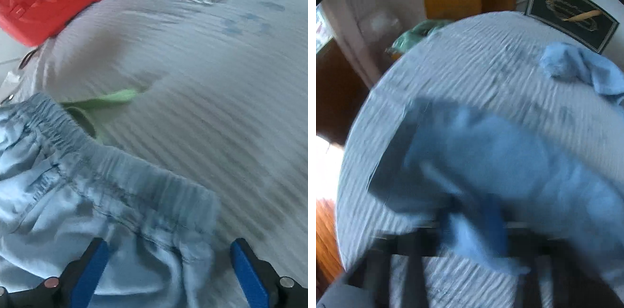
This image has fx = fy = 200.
From the viewpoint of this photo, point x=259, y=287 is 6 cm away.
From the viewpoint of this photo, point x=208, y=272 is 11 cm away.
From the viewpoint of this photo, point x=102, y=247 is 10 cm away.
From the viewpoint of this photo, point x=133, y=141 is 17 cm away.
From the viewpoint of this photo, the green garment near x=104, y=101 is 20 cm away.
From the viewpoint of this photo, point x=68, y=225 is 14 cm away.
